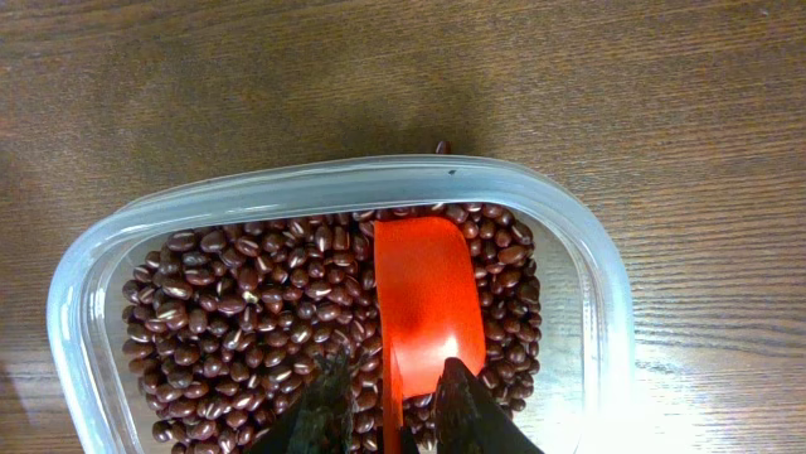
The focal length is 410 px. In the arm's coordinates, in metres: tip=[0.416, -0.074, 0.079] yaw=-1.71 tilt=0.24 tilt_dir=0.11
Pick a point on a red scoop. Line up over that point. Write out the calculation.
Red scoop: at (426, 296)
Where the gripper would land: (402, 343)
Error right in the picture ~ 0.006 m
Error up in the picture ~ 0.011 m
Picture right, in the arm's axes = (cos(yaw), sin(yaw)) = (cos(-1.71), sin(-1.71)) = (-0.139, -0.990)
Picture up, in the arm's axes = (-sin(yaw), cos(yaw)) = (0.990, -0.139)
Move = error right * picture right + error up * picture up = 0.006 * (-0.139, -0.990) + 0.011 * (0.990, -0.139) = (0.010, -0.007) m
Target = tip + move = (0.416, -0.074) + (0.010, -0.007) = (0.426, -0.081) m
Distance to move = sqrt(0.010**2 + (-0.007)**2) = 0.012 m
Already lined up (within 0.02 m)? 0.012 < 0.02, so yes
